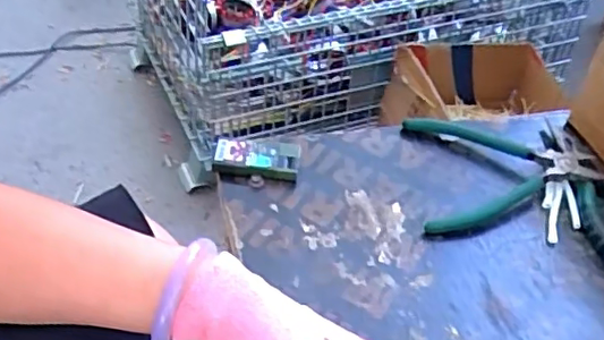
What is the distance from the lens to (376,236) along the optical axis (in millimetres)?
485

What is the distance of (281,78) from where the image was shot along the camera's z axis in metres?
1.154

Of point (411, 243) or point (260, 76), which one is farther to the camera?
point (260, 76)

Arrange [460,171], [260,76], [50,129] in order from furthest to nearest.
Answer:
[50,129] → [260,76] → [460,171]

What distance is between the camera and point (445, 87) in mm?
1194

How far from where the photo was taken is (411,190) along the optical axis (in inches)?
20.52

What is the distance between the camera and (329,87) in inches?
47.45

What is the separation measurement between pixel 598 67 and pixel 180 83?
89.2 cm

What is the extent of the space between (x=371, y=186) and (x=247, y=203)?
0.099m

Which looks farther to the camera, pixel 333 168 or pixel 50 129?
pixel 50 129

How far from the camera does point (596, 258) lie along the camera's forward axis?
0.489 m

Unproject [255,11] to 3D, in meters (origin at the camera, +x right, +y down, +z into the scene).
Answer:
(-0.097, -0.329, 1.362)

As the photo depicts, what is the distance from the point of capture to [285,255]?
0.464 meters

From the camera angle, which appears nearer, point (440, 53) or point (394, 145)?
point (394, 145)

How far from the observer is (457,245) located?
1.613 ft

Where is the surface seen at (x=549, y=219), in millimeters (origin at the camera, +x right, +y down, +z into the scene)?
(184, 37, 507)

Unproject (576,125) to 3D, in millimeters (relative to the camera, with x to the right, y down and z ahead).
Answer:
(235, -39, 583)

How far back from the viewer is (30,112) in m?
1.461

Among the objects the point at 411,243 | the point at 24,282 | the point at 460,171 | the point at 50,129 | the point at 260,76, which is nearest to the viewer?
the point at 24,282

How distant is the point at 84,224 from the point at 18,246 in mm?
37

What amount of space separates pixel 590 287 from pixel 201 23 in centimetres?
87.0

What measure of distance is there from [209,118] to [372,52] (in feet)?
1.042
